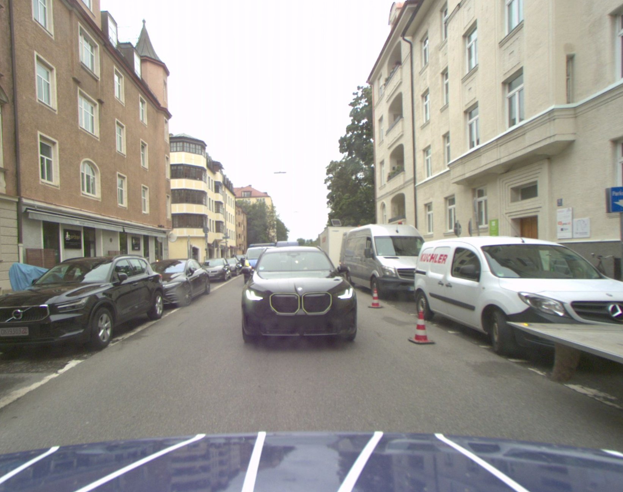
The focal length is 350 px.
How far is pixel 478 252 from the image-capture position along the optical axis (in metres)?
6.31

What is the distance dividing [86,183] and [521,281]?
1887 cm

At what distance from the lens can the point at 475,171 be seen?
1685 cm

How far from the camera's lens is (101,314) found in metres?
5.45

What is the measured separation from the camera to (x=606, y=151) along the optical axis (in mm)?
11375

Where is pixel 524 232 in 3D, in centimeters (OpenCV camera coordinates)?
(837, -48, 1543)

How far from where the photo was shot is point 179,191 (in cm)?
4285

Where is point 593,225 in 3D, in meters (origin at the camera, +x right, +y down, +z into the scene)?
(8.28, -0.57, 11.80)

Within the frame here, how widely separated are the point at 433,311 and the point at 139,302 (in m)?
6.18

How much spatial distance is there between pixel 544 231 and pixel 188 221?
38.6 metres

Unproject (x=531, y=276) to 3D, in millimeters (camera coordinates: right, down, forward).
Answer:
(3918, 578, 6980)

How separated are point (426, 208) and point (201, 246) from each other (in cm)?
3058

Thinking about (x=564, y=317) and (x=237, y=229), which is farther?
(x=237, y=229)

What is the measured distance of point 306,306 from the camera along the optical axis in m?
5.20

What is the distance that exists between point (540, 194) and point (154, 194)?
2410 cm

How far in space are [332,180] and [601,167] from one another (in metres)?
39.7

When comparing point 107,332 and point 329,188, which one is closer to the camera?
point 107,332

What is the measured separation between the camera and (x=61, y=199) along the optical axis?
47.1ft

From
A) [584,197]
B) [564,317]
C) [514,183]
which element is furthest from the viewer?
[514,183]

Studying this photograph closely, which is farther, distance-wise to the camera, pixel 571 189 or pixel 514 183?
pixel 514 183

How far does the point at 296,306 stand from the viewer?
5.21 m

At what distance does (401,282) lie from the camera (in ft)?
34.9

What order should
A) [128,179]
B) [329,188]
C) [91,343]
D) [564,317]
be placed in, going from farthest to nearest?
[329,188] → [128,179] → [91,343] → [564,317]
